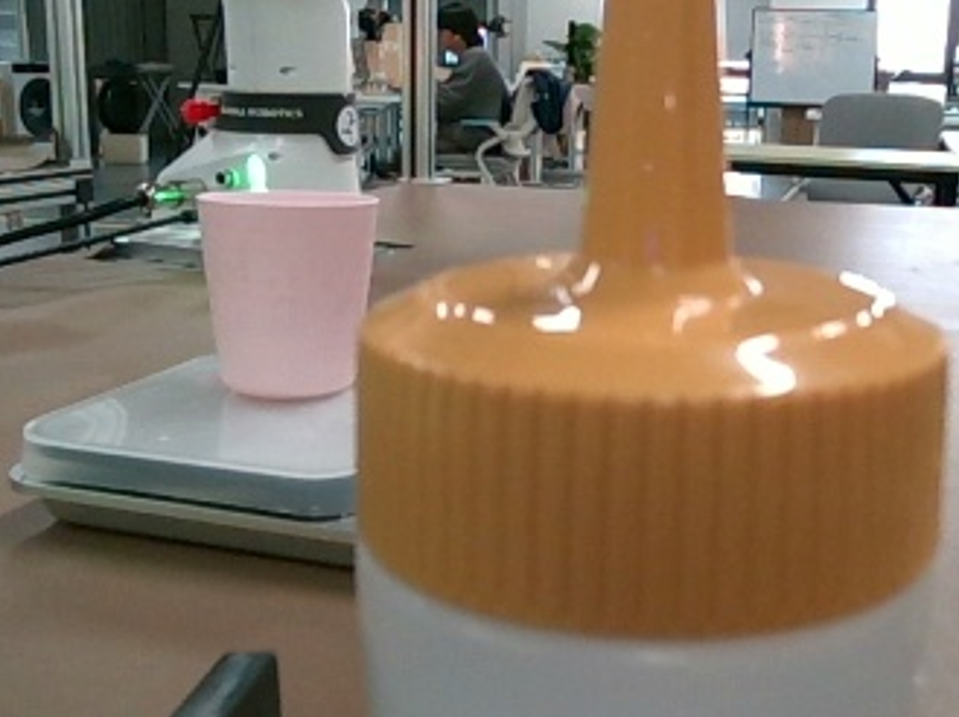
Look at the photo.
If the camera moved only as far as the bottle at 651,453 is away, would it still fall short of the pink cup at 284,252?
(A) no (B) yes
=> B
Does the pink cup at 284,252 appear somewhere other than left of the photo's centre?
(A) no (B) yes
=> A
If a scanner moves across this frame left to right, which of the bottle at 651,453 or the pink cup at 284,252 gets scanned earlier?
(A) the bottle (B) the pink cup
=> B
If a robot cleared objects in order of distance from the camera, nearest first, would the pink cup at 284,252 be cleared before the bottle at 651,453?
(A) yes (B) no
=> B
